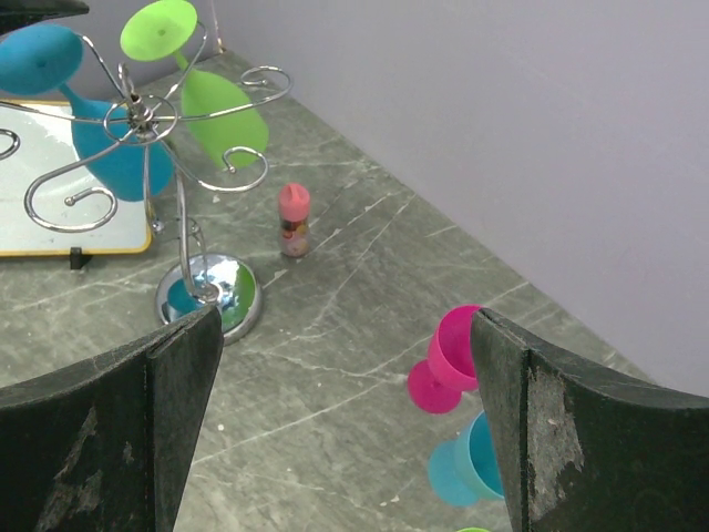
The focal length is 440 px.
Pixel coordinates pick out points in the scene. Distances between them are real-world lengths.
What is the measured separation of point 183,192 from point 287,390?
10.96 inches

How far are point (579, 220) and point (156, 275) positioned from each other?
0.594m

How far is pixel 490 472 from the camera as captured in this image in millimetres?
453

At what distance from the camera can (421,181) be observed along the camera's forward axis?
0.751 metres

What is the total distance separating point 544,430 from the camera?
9.3cm

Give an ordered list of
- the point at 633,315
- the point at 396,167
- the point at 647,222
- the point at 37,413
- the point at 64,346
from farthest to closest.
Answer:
the point at 396,167, the point at 633,315, the point at 64,346, the point at 647,222, the point at 37,413

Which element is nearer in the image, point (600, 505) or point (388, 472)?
point (600, 505)

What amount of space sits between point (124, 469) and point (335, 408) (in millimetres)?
498

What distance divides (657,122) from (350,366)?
453mm

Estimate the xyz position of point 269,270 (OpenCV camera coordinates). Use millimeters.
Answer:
(-140, 12, 656)

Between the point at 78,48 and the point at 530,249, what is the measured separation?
601 millimetres

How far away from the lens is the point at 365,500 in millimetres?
509

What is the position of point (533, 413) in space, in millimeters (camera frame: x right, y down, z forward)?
(38, 34, 98)

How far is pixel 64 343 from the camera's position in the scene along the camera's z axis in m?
0.563

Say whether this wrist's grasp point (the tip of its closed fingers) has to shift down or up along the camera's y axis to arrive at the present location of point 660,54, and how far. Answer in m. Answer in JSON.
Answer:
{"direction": "up", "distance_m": 0.213}

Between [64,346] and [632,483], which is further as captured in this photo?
[64,346]

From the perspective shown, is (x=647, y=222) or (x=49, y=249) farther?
(x=49, y=249)

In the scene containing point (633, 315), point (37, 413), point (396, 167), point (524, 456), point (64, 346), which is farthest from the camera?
point (396, 167)

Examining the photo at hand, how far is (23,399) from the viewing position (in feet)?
0.217

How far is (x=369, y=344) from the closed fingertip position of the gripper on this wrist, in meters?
0.475

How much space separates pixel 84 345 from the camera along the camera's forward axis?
22.21 inches

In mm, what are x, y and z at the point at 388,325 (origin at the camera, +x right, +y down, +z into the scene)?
(37, 90, 633)

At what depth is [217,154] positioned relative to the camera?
49.0 cm

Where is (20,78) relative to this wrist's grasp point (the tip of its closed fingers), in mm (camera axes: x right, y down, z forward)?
(-270, -164, 194)

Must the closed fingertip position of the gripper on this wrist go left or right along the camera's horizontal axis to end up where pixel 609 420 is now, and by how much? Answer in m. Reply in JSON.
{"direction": "right", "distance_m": 0.043}

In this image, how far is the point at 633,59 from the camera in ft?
1.396

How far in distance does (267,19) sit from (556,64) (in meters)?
0.545
